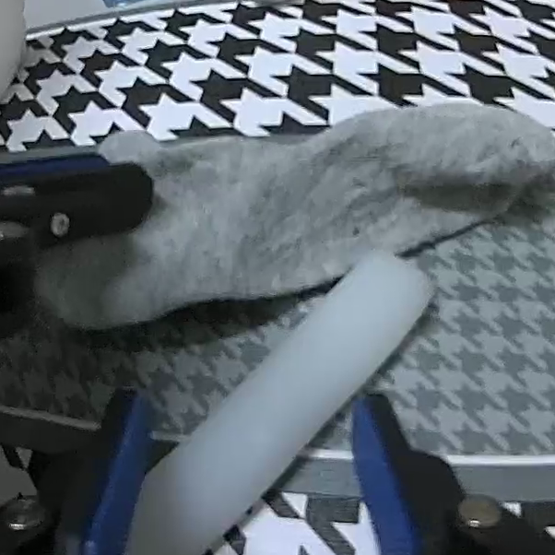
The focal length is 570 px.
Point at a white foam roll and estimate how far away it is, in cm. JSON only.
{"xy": [225, 466], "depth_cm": 11.9}
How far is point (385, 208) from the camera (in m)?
0.156
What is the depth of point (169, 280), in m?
0.149
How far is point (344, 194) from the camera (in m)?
0.154
